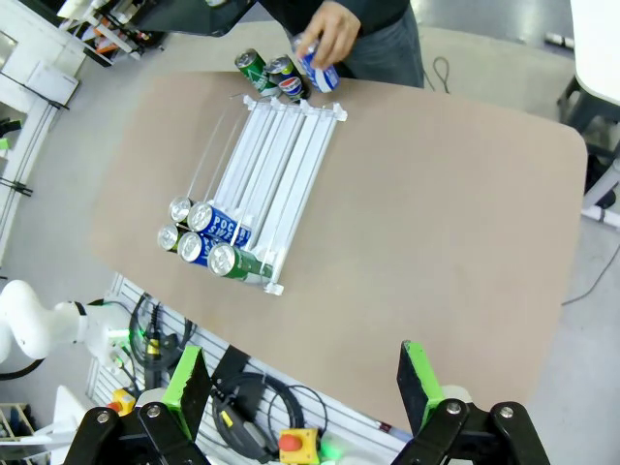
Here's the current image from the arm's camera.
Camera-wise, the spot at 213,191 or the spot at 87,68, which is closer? The spot at 213,191, it seems.
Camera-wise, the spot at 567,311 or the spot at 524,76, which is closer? The spot at 567,311, it seems.
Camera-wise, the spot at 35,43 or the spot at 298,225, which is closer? The spot at 298,225, it seems.
